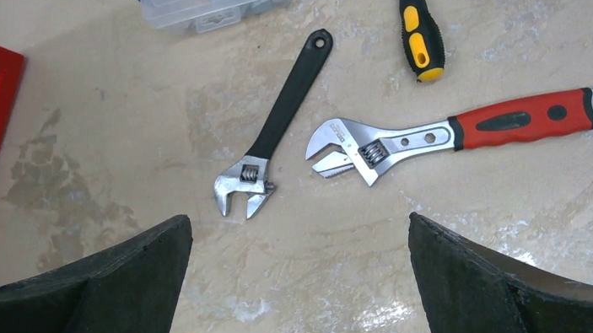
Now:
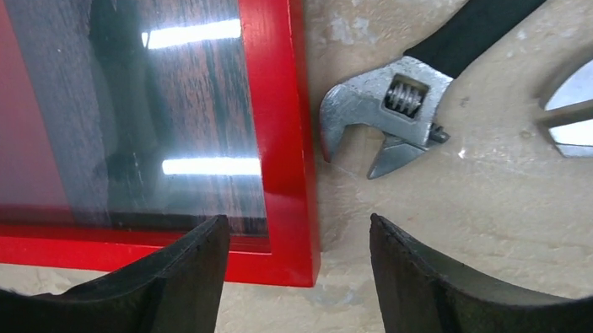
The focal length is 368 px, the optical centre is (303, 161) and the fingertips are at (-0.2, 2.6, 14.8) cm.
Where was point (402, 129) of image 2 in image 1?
[252, 187]
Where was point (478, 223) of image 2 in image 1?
[312, 230]
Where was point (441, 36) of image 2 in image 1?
[256, 143]
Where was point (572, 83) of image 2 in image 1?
[310, 145]
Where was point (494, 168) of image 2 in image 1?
[306, 197]
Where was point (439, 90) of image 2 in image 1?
[263, 166]
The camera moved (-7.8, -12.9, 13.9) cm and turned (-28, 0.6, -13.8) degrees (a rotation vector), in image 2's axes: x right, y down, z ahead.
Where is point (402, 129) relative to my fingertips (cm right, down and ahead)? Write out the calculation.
In image 1: (252, 187)
Lens distortion: small
Without the rotation = (252, 187) rotated by (28, -0.6, 13.8) degrees = (261, -16)
Parallax in y = -16 - 129 = -145 px
Pixels from centre = -16 - 161 = -177 px
Depth = (focal length * move down - pixels from centre * move ahead) / parallax = (368 * (-12.9) - (-177) * 13.9) / (-145) = (-4747.2 - (-2460.3)) / (-145) = -2286.9 / (-145) = 15.8 cm
Right of the camera = (x - centre x) * depth / focal length = (402 - 303) * 15.8 / 368 = 4.3 cm
Down from the camera = (y - centre y) * depth / focal length = (129 - 161) * 15.8 / 368 = -1.4 cm
From the fingertips = (right, down, depth) - fingertips = (4.3, -1.4, 15.8) - (-0.2, 2.6, 14.8) = (4.5, -4.0, 1.0) cm
Would closing now pinch that exact spot? no
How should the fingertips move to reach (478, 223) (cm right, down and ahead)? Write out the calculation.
In image 1: (312, 230)
Lens distortion: small
Without the rotation = (312, 230) rotated by (28, -0.6, 13.8) degrees = (314, 47)
Parallax in y = 47 - 223 = -176 px
Pixels from centre = 47 - 161 = -114 px
Depth = (focal length * move down - pixels from centre * move ahead) / parallax = (368 * (-12.9) - (-114) * 13.9) / (-176) = (-4747.2 - (-1584.6)) / (-176) = -3162.6 / (-176) = 18.0 cm
Right of the camera ~ 8.7 cm
Down from the camera ~ 3.1 cm
From the fingertips = (right, down, depth) - fingertips = (8.7, 3.1, 18.0) - (-0.2, 2.6, 14.8) = (8.9, 0.5, 3.2) cm
Would closing now pinch that exact spot? no
